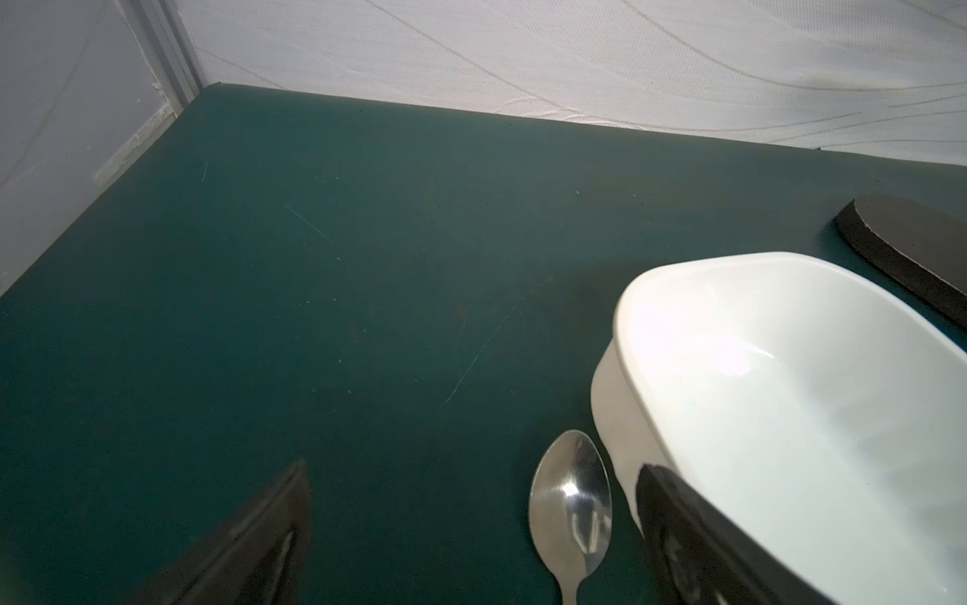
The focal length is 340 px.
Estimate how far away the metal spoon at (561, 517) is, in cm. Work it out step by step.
True size ≈ 3.6 cm
Edges: (528, 517), (612, 517)
Size in the image = 612 − 528 = 84 px
Depth = focal length × true size / size in the image = 340 × 3.6 / 84 = 14.6 cm
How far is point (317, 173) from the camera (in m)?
0.278
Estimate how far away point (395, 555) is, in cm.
13.5
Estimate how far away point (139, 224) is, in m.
0.224
